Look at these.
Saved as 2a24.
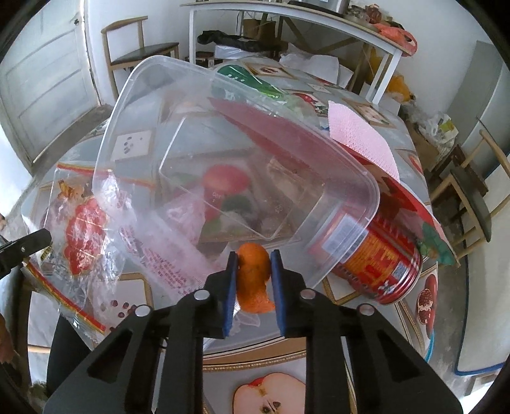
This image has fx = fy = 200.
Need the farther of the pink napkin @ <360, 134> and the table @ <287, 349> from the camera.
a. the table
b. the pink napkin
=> b. the pink napkin
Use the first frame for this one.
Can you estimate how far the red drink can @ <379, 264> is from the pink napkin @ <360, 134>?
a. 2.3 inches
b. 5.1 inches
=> b. 5.1 inches
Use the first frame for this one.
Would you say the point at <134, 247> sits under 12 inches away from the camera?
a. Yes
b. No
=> a. Yes
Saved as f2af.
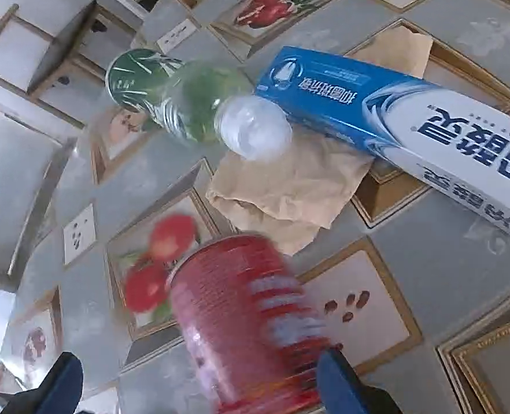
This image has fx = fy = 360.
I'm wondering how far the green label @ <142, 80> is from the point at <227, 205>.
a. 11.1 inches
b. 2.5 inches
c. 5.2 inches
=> c. 5.2 inches
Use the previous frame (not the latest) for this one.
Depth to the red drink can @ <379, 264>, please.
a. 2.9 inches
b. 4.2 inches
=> b. 4.2 inches
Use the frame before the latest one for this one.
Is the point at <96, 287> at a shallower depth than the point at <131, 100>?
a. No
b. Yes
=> a. No
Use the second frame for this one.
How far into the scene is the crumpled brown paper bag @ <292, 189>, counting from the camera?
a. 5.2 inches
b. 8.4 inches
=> b. 8.4 inches
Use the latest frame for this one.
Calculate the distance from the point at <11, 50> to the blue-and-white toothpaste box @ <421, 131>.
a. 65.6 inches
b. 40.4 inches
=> a. 65.6 inches
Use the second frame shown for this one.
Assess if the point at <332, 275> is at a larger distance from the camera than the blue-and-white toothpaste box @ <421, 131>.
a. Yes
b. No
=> a. Yes
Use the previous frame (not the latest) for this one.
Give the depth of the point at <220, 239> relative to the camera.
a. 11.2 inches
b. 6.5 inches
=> b. 6.5 inches
